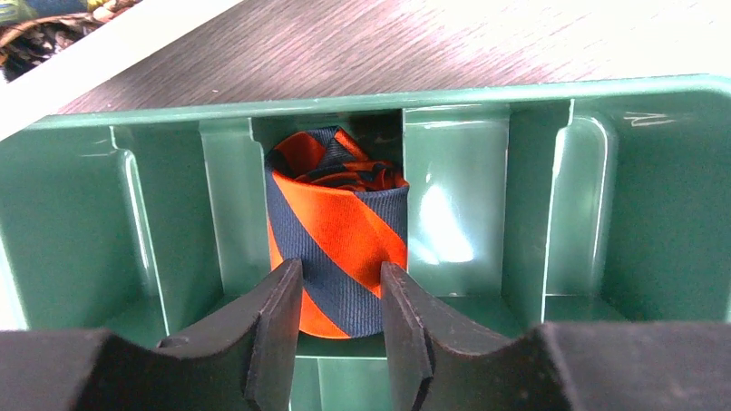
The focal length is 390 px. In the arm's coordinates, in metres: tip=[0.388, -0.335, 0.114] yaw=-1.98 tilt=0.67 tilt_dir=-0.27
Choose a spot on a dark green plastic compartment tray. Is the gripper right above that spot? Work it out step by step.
Dark green plastic compartment tray: at (569, 176)
Where the gripper would land: (338, 266)
Offset right in the image ~ 0.119 m
Offset up in the image ~ 0.028 m
Image right, in the arm's axes = (cos(yaw), sin(yaw)) = (cos(-1.98), sin(-1.98)) = (-0.398, -0.917)
Image up, in the arm's axes = (-sin(yaw), cos(yaw)) = (0.917, -0.398)
Move = offset right * image right + offset up * image up = 0.119 * (-0.398, -0.917) + 0.028 * (0.917, -0.398) = (-0.022, -0.120) m
Target = tip + move = (0.388, -0.335) + (-0.022, -0.120) = (0.366, -0.455) m
Length of the move = sqrt((-0.022)**2 + (-0.120)**2) = 0.122 m
Lined up (within 0.02 m)? 0.122 >= 0.02, so no
